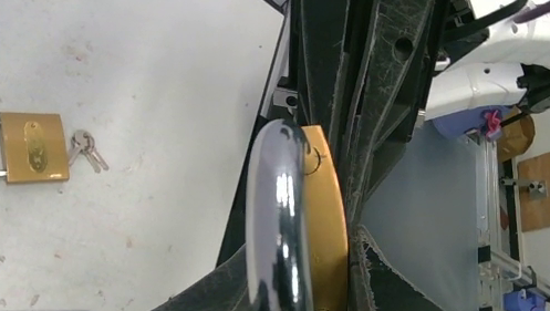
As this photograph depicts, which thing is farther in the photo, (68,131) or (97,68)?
(97,68)

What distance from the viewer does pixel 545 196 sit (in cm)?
253.1

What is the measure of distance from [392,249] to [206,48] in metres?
0.405

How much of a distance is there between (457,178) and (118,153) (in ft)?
2.141

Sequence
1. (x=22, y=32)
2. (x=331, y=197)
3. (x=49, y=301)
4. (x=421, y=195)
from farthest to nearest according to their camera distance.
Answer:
(x=421, y=195) → (x=22, y=32) → (x=49, y=301) → (x=331, y=197)

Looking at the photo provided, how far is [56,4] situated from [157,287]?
1.055ft

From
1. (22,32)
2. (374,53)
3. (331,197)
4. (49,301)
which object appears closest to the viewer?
(331,197)

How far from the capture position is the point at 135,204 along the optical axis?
521 mm

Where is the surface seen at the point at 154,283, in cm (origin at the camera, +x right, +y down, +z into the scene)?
(-12.2, 13.1, 50.2)

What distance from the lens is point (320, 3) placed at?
0.196 m

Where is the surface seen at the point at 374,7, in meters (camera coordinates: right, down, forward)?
(0.041, -0.060, 0.193)

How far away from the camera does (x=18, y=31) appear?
51.9 centimetres

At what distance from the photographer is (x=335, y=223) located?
11.5 cm

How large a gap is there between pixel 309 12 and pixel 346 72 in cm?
2.8

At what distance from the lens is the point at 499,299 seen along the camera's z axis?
0.856 m

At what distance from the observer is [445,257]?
80.5cm

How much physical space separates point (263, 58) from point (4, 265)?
42.3 cm

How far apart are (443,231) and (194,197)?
0.482m

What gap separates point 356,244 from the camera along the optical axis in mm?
121

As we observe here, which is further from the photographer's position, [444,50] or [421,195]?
[421,195]

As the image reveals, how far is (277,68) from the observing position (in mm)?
723

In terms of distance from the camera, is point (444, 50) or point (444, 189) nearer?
point (444, 50)

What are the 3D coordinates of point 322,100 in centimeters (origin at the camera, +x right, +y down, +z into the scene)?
(2.0, -2.2, 19.3)
